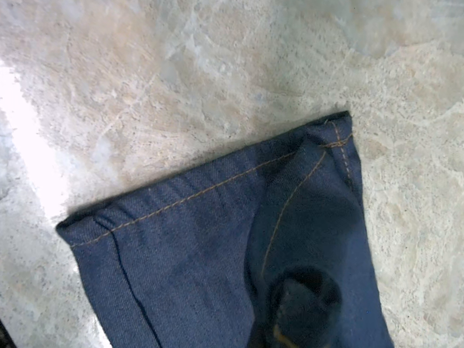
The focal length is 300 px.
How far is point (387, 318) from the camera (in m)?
0.244
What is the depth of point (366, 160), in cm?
19.2
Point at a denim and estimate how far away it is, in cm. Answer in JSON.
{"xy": [192, 268], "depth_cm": 16.3}
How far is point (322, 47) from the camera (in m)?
0.160
